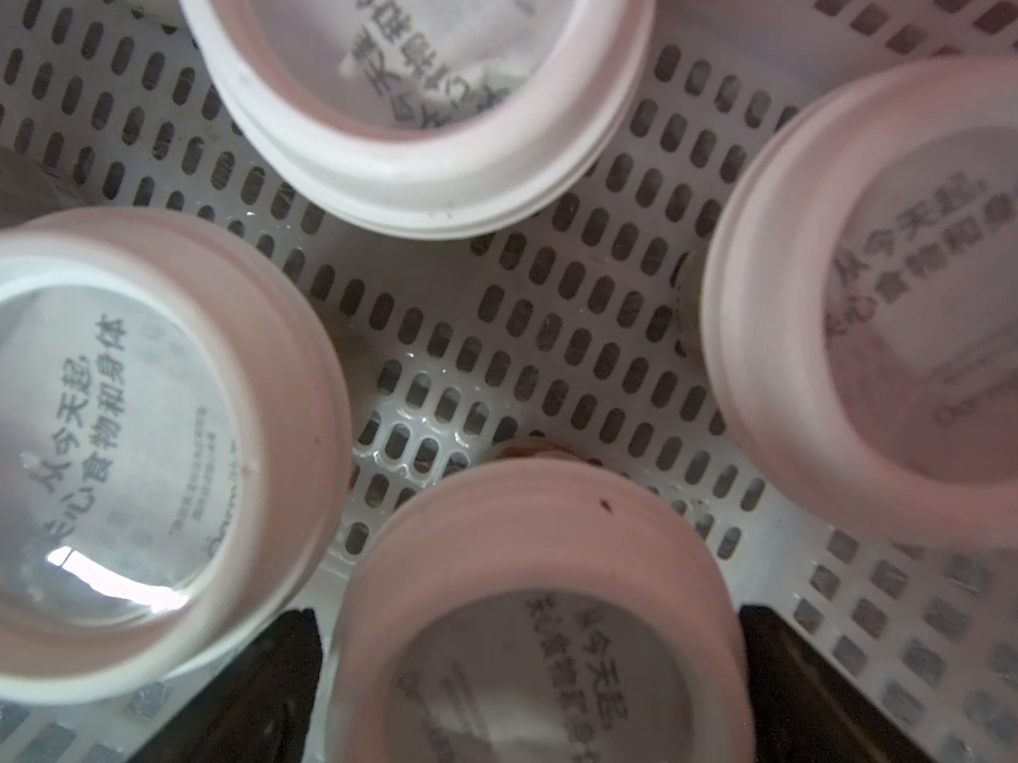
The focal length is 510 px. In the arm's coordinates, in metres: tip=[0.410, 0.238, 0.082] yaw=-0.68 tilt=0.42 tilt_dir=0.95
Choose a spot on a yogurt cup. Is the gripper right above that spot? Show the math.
Yogurt cup: pixel (549, 654)
Where the gripper would land: (522, 641)
Gap right in the image ≈ 0.004 m
Gap up in the image ≈ 0.007 m, ignoring height (the point only appears below the landing spot because of the viewpoint)
Image right, in the arm's axes = (cos(yaw), sin(yaw)) = (cos(-0.68), sin(-0.68)) = (0.778, -0.629)
Image up, in the arm's axes = (-sin(yaw), cos(yaw)) = (0.629, 0.778)
Move = gap right * image right + gap up * image up = 0.004 * (0.778, -0.629) + 0.007 * (0.629, 0.778) = (0.008, 0.003) m
Target = tip + move = (0.410, 0.238) + (0.008, 0.003) = (0.418, 0.241) m
Length of the move = sqrt(0.008^2 + 0.003^2) = 0.009 m
Lined up (within 0.02 m)? 0.009 < 0.02, so yes
